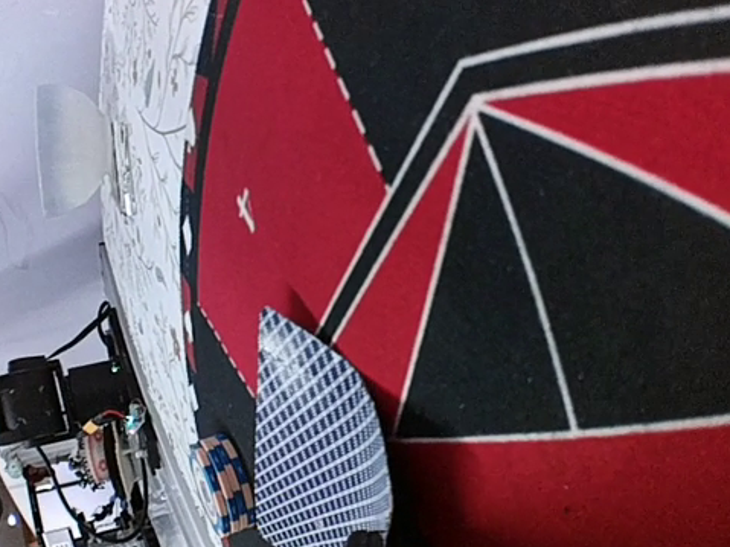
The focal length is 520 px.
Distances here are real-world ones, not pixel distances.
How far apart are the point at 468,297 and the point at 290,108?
0.197 ft

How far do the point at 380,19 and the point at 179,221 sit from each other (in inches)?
5.79

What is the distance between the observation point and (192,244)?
0.19m

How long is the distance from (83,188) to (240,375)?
0.31 metres

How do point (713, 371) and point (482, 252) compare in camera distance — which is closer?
point (713, 371)

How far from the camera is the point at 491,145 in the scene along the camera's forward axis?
0.201ft

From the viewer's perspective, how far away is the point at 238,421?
173 millimetres

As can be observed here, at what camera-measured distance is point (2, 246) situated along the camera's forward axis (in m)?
0.55

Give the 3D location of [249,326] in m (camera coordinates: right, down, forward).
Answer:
(-0.033, 0.015, 0.145)

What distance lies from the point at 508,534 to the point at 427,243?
0.04 metres

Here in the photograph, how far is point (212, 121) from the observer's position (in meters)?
0.15

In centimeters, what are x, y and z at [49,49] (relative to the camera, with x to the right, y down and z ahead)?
(-34.8, -24.8, 46.5)

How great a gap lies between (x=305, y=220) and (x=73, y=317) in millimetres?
700

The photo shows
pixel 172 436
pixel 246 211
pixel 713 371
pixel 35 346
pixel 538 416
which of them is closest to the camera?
pixel 713 371

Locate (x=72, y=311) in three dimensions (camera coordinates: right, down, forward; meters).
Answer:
(-0.419, 0.053, 0.663)

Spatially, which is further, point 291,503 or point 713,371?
point 291,503

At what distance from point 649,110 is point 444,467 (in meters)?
0.06

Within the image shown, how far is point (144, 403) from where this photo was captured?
1.471 feet

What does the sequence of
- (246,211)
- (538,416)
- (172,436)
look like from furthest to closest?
(172,436)
(246,211)
(538,416)

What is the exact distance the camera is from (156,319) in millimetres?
301

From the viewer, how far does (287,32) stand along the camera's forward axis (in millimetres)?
102

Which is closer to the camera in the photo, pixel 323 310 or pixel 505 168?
pixel 505 168

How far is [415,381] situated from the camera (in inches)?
3.22
